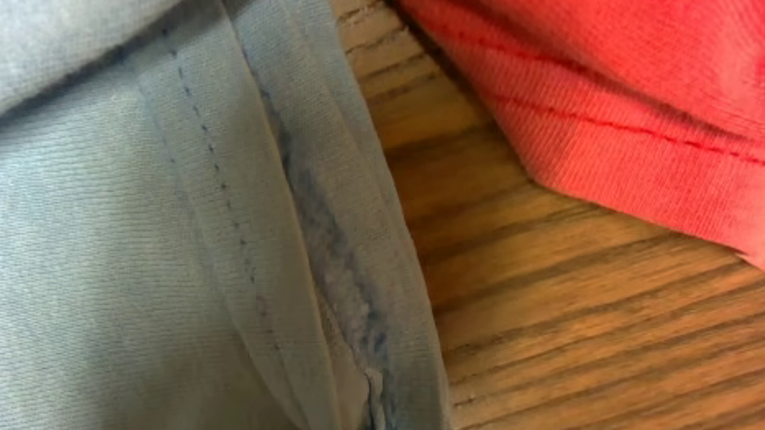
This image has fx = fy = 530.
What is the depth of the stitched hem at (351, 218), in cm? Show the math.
Actual size: about 1.6 cm
Edges: (305, 234), (400, 202)
Apparent size = sqrt((400 - 305)^2 + (234 - 202)^2) = 100 px
Distance = focal length * actual size / apparent size = 530 * 1.6 / 100 = 8.5 cm
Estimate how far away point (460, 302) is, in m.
0.091
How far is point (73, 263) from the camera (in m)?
0.086
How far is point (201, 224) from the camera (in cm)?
8.5
